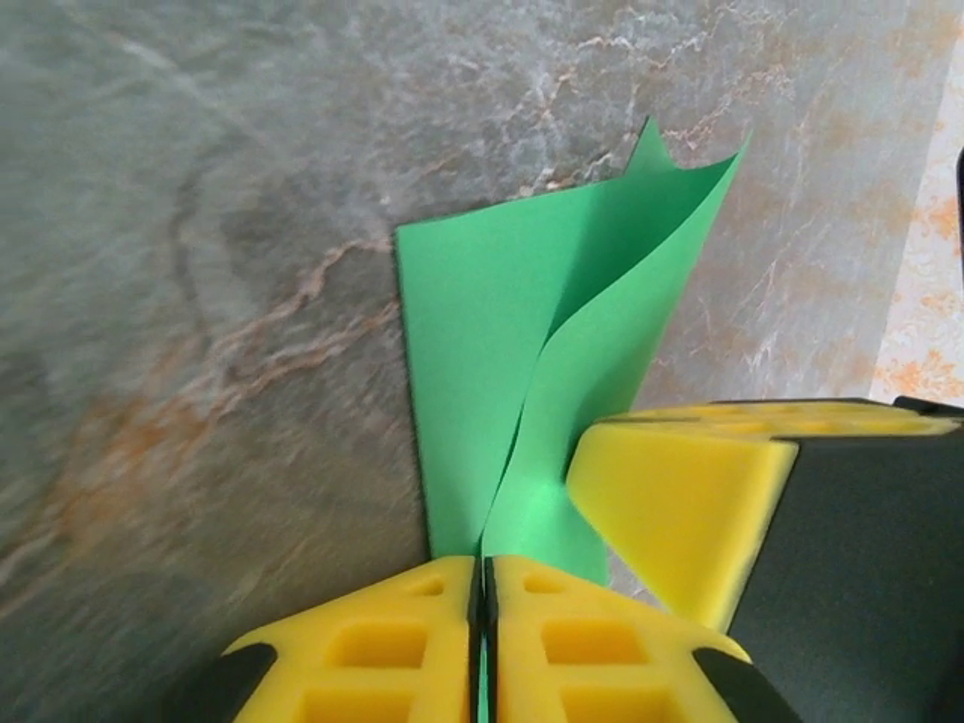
the green paper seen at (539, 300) target offset from the fingertips (centimeters) ... 0.9 to the right; 3.9 up; 2.1 forward
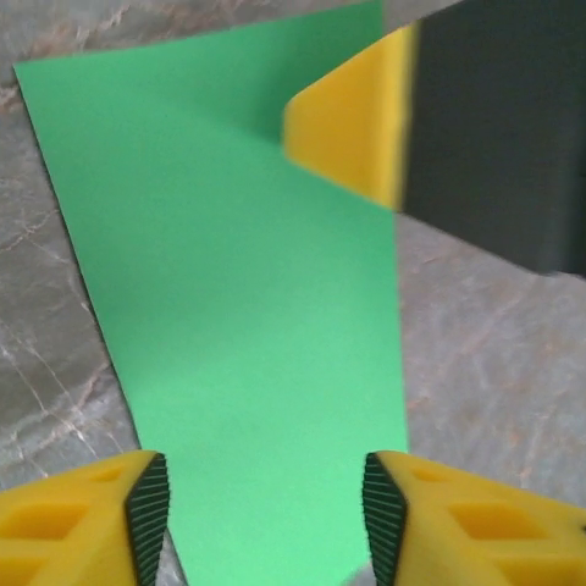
the green paper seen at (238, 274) target offset from the fingertips (centimeters) ... 0.9 to the left; 1.0 up; 7.4 forward
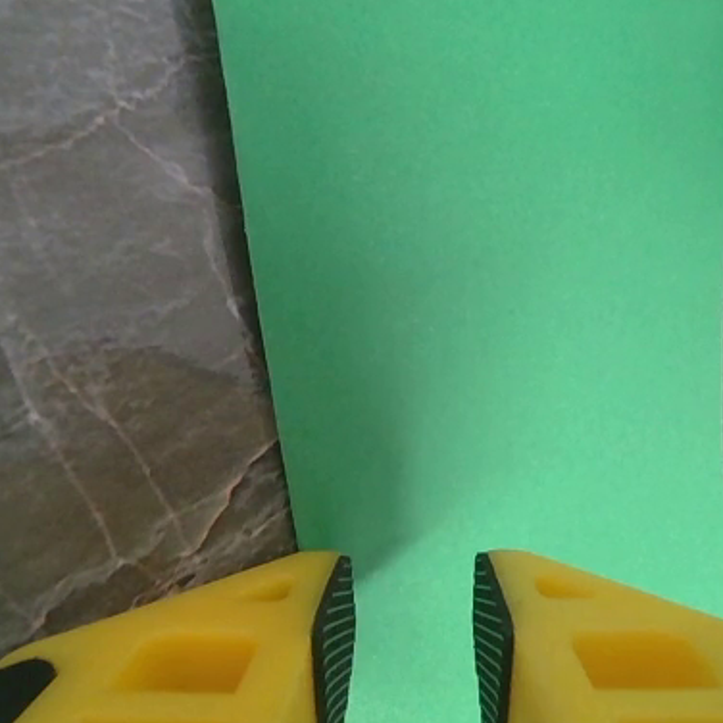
the green paper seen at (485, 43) target offset from the fingertips (centimeters) ... 0.9 to the right; 6.0 up; 3.0 forward
